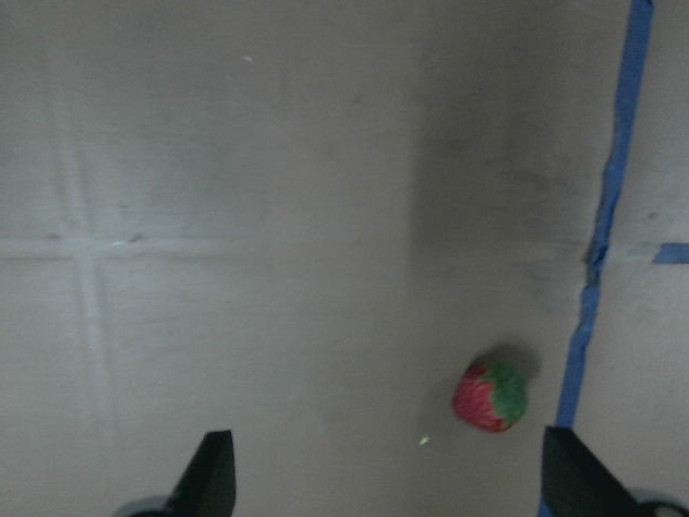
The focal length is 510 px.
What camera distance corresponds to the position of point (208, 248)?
0.233m

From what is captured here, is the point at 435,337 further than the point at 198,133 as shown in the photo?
Yes

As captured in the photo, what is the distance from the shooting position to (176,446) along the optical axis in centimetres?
26.8

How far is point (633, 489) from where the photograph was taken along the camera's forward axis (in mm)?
278

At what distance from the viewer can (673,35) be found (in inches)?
8.05

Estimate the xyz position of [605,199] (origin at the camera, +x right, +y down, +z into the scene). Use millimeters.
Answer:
(117, -27, 226)

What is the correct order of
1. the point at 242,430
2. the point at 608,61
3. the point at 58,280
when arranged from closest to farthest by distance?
the point at 608,61 < the point at 58,280 < the point at 242,430

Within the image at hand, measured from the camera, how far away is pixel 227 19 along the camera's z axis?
203mm

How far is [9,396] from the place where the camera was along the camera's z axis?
0.848ft

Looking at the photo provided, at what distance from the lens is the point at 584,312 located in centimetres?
24.4

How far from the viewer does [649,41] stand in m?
0.205

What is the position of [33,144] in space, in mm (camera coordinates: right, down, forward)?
(-134, -49, 218)

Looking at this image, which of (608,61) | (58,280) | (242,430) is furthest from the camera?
(242,430)

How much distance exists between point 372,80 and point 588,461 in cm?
15.9

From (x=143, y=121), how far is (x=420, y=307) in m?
0.149

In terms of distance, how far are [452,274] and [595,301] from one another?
71 mm

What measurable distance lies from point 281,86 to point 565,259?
0.149 metres

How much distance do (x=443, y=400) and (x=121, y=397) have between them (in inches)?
6.46

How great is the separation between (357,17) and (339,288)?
0.117m

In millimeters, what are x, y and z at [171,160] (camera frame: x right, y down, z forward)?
(-75, -42, 220)

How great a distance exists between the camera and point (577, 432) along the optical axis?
0.874 ft

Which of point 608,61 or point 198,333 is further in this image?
point 198,333

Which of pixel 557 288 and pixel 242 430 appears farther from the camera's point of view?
pixel 242 430
